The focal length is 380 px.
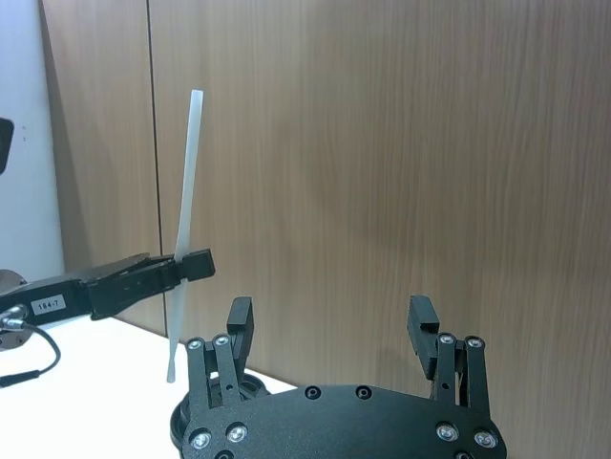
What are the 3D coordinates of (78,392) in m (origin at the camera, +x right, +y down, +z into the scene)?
(-0.314, 0.224, 0.510)

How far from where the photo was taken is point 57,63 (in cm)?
73.5

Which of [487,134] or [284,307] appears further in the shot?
[284,307]

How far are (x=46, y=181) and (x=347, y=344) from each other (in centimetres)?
72.7

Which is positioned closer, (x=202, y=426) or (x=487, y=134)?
(x=202, y=426)

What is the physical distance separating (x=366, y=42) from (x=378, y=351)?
344 mm

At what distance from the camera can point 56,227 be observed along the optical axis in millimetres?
818

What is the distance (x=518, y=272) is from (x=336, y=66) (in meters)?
0.284

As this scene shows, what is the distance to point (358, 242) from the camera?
0.434 m

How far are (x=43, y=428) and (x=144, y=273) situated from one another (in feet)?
1.143

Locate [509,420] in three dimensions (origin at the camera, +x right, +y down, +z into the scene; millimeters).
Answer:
(201, 190, 370)

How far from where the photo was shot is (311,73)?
435 mm

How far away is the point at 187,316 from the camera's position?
2.057 ft

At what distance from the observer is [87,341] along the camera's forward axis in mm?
647

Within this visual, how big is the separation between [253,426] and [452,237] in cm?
31.7

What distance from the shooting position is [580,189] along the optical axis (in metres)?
0.312

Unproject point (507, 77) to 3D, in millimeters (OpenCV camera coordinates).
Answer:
(177, -134, 329)

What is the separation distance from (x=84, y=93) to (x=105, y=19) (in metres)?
0.144

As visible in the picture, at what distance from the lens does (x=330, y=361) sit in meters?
0.480

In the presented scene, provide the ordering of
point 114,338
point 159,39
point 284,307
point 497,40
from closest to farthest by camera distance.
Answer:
point 497,40
point 284,307
point 159,39
point 114,338

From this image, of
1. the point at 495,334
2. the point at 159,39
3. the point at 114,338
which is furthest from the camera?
the point at 114,338

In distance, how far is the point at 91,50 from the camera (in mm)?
667
